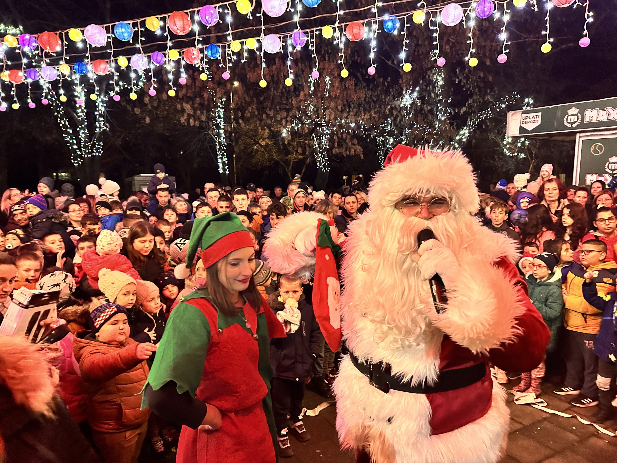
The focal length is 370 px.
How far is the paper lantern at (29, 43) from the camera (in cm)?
600.0
